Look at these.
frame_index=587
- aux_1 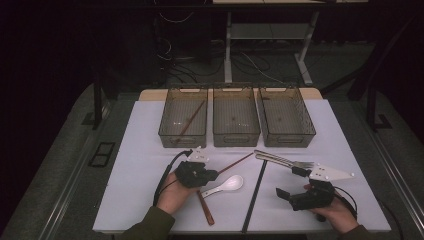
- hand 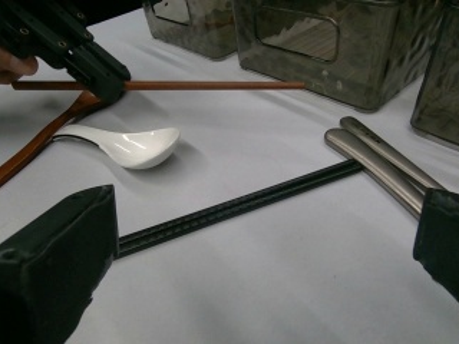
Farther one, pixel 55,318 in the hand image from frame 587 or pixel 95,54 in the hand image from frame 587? pixel 95,54 in the hand image from frame 587
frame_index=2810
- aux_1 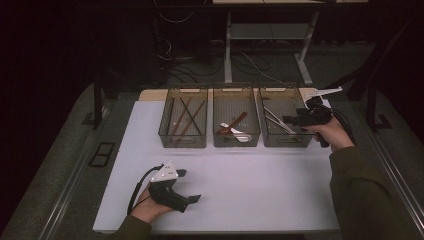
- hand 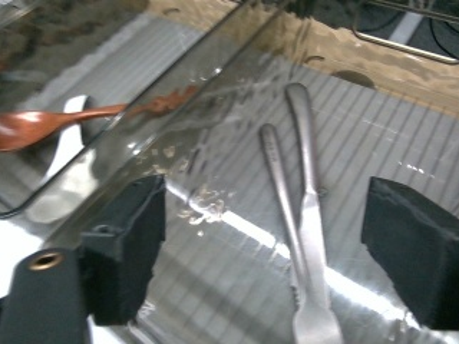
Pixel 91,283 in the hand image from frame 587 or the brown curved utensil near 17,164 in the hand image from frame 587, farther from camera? brown curved utensil near 17,164 in the hand image from frame 587
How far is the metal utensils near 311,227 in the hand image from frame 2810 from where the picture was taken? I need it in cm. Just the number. 19.6
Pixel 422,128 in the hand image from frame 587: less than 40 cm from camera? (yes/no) yes
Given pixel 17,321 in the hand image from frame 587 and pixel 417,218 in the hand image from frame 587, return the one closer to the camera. pixel 17,321 in the hand image from frame 587
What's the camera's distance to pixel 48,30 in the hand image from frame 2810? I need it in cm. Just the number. 28.2
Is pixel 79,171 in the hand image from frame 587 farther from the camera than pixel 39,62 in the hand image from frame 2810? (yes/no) no
